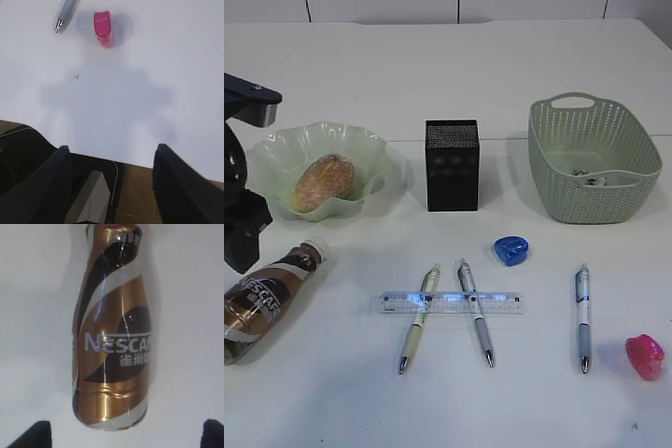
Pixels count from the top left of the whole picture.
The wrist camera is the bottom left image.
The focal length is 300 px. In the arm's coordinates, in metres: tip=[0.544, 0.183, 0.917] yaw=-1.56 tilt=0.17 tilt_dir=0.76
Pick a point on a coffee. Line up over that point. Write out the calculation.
Coffee: pixel (112, 335)
Going straight down, the gripper lands at: (140, 377)
Offset right in the image ≈ -0.018 m
Offset up in the image ≈ 0.030 m
Image right, in the arm's axes = (cos(yaw), sin(yaw)) = (cos(-1.56), sin(-1.56)) = (0.011, -1.000)
Image up, in the arm's axes = (-sin(yaw), cos(yaw)) = (1.000, 0.011)
Move = offset right · image right + offset up · image up = -0.018 · (0.011, -1.000) + 0.030 · (1.000, 0.011) = (0.030, 0.018) m
Goal = tip + move = (0.544, 0.183) + (0.030, 0.018) = (0.574, 0.201) m
Distance to move = √(0.030² + 0.018²) = 0.035 m
Lined up already (within 0.02 m)? 0.035 ≥ 0.02, so no
